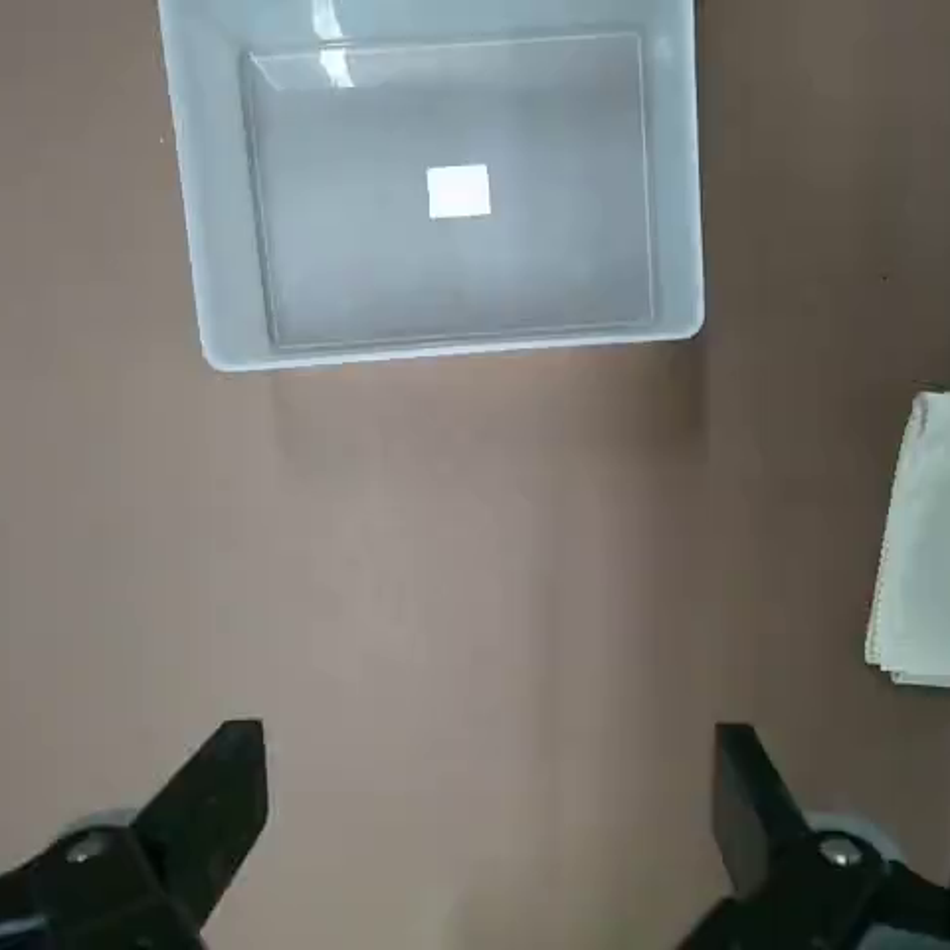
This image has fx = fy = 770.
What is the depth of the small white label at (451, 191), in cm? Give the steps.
Actual size ~ 4.4 cm
Endpoints: (428, 193), (487, 190)
Size in the image = sqrt((487 - 428)**2 + (193 - 190)**2) = 59 px
Depth = focal length * actual size / size in the image = 770 * 4.4 / 59 = 57.4 cm
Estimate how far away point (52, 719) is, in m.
0.628
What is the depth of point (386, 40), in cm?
55.3
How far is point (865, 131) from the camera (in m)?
0.569
